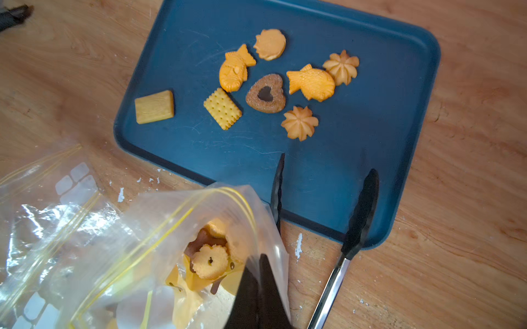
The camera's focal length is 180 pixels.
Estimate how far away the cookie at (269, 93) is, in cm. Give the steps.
True size ≈ 4.9 cm
Edges: (246, 97), (283, 91)
Size in pixels = √((283 - 246)² + (97 - 91)²) = 37 px
Depth = focal length × true size / size in pixels = 180 × 4.9 / 37 = 23.8 cm
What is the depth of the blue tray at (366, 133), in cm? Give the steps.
True size ≈ 39.0 cm
Edges: (138, 62), (415, 145)
Size in pixels = √((415 - 138)² + (145 - 62)²) = 289 px
Depth = focal length × true size / size in pixels = 180 × 39.0 / 289 = 24.3 cm
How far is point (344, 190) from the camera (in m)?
0.23
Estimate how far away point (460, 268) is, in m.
0.21
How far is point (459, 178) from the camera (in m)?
0.22
